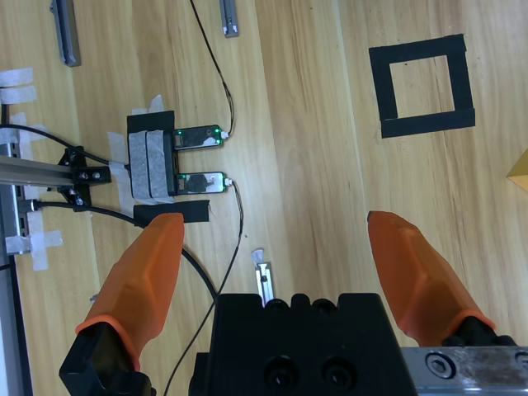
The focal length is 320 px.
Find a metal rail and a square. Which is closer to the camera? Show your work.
Metal rail: pixel (32, 169), depth ≈ 29.4 cm
Square: pixel (417, 51), depth ≈ 35.4 cm
Comparison: 29.4 < 35.4
Closer: metal rail
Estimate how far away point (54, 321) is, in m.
0.382
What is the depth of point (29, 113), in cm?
38.0
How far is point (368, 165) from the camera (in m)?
0.358
